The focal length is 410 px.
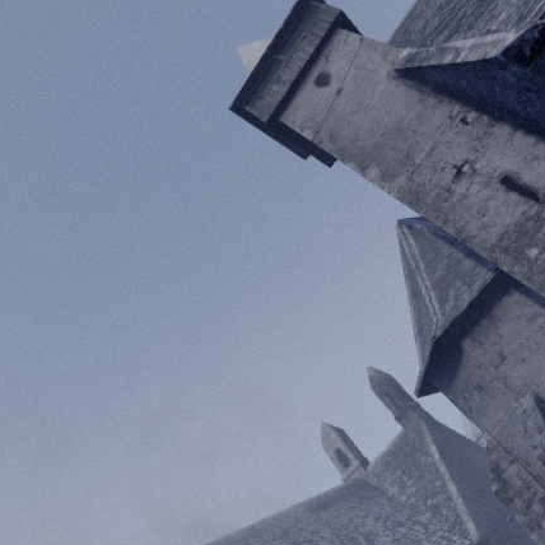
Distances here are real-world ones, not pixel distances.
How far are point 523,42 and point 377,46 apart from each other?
5902mm

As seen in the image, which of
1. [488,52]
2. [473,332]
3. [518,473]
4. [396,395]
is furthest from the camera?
[396,395]

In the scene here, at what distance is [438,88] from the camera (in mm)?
8923

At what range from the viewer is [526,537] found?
75.1 ft

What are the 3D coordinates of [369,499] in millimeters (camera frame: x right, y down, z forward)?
(5418, 12595, 25494)

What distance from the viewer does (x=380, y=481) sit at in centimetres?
2787

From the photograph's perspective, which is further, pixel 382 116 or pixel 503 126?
pixel 382 116

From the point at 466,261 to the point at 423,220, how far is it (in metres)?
3.17

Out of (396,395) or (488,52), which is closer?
(488,52)

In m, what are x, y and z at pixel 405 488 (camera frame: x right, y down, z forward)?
(7.45, 11.96, 25.60)

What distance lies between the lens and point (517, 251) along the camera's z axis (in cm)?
771

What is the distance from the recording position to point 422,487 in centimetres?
2455

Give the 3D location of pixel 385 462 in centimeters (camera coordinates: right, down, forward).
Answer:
(709, 1183, 2848)

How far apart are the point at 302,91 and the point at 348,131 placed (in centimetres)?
236

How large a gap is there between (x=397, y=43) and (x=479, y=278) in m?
6.87

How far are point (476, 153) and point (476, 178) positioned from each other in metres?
0.55

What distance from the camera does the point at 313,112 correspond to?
11.2 m

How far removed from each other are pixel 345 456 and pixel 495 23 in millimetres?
29237

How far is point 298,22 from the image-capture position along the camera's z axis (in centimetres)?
1188

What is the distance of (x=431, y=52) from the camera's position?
8050mm

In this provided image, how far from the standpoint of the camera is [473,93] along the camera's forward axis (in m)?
7.91

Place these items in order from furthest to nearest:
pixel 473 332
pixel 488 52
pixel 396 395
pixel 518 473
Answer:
pixel 396 395
pixel 518 473
pixel 473 332
pixel 488 52

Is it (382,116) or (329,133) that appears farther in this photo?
(329,133)
